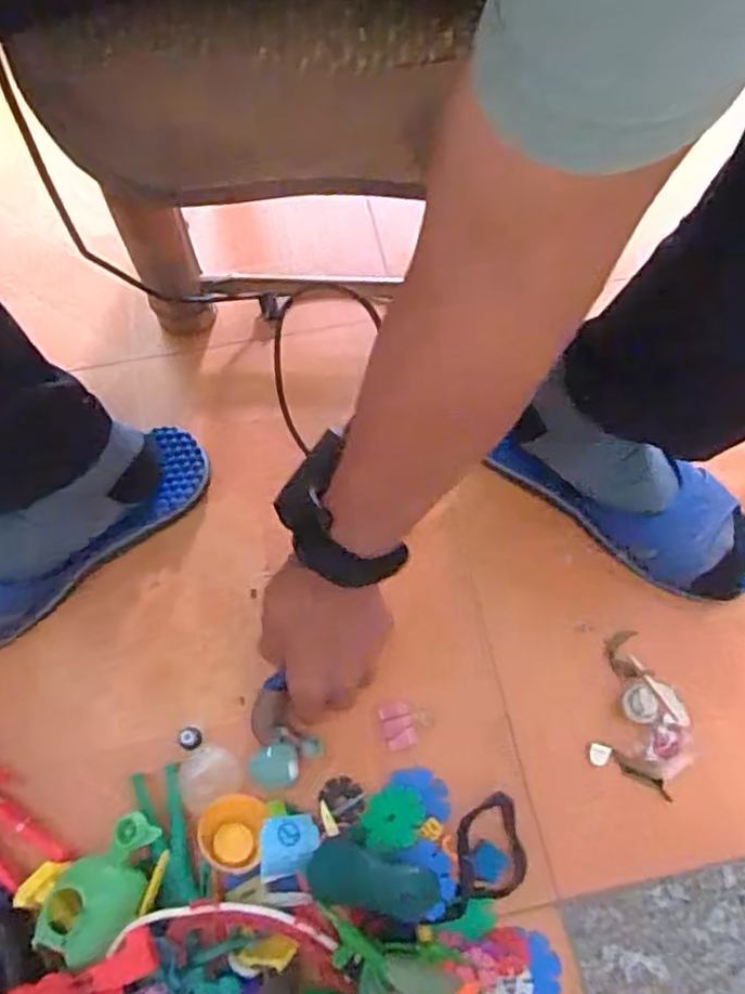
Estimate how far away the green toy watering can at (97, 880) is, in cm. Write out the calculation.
Endpoints: (156, 825), (52, 952)
Physical span: about 10.6 cm
Span in the image = sqrt((156 - 52)^2 + (952 - 825)^2) = 164 px
Focal length: about 700 px
Distance = focal length * physical span / span in the image = 700 * 10.6 / 164 = 45.2 cm
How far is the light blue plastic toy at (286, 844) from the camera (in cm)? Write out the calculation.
Endpoints: (288, 814), (288, 878)
Physical span: about 4.3 cm
Span in the image = 878 - 814 = 64 px
Distance = focal length * physical span / span in the image = 700 * 4.3 / 64 = 47.0 cm
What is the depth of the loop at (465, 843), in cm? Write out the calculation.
Endpoints: (491, 794), (499, 899)
Physical span: about 7.2 cm
Span in the image = sqrt((499 - 491)^2 + (899 - 794)^2) = 105 px
Distance = focal length * physical span / span in the image = 700 * 7.2 / 105 = 48.0 cm
